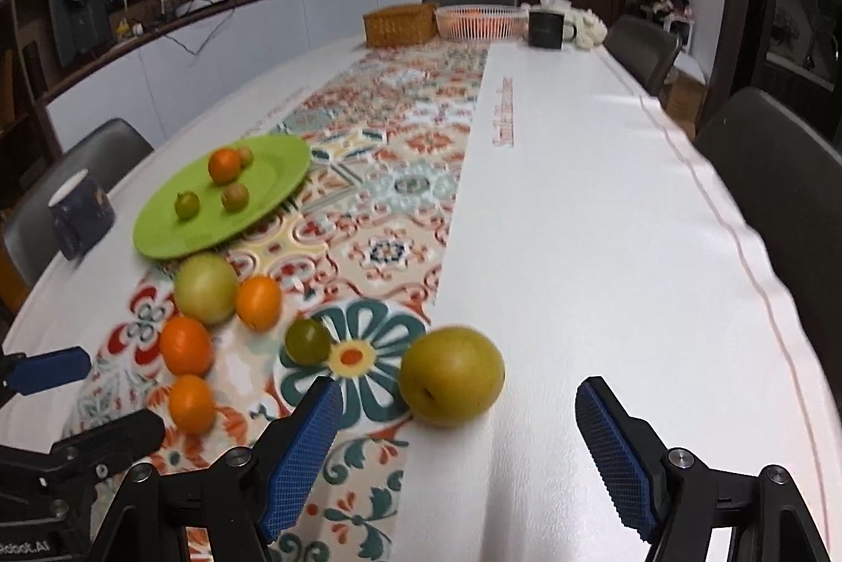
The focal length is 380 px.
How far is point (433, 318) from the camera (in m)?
0.23
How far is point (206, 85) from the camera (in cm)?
103.3
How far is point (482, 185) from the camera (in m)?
0.33
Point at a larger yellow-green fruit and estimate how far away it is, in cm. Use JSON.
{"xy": [452, 373], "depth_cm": 15.6}
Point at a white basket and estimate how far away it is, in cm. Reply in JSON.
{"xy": [465, 21], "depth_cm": 77.5}
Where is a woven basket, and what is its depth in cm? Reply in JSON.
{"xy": [408, 24], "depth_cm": 76.0}
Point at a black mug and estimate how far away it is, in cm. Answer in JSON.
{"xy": [546, 27], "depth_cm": 70.8}
